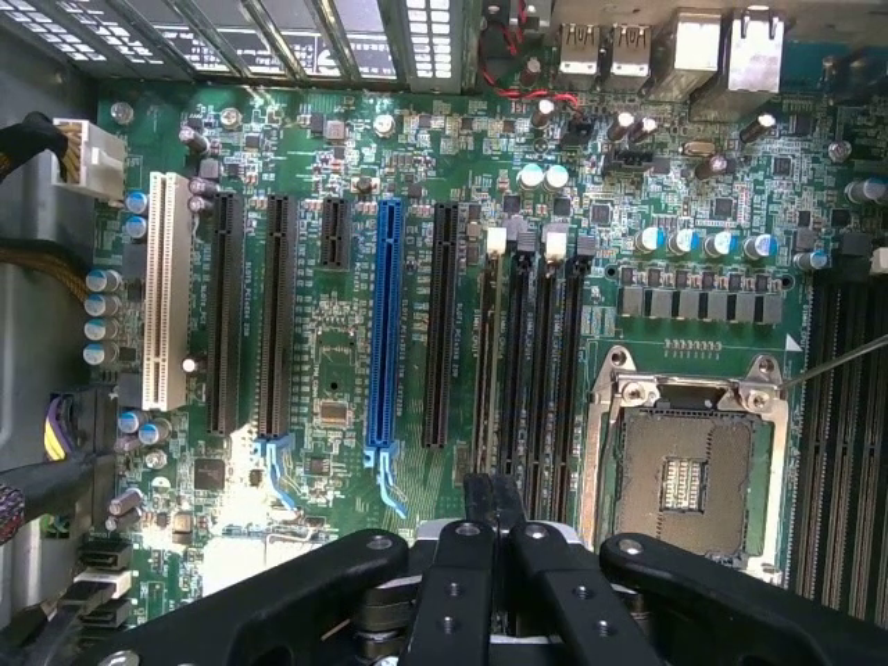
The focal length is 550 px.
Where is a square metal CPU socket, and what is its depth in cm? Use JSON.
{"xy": [683, 465], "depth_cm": 20.5}
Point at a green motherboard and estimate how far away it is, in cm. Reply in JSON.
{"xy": [335, 376], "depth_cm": 20.7}
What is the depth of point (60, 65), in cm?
19.1
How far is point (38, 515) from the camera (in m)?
0.146
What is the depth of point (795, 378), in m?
0.193
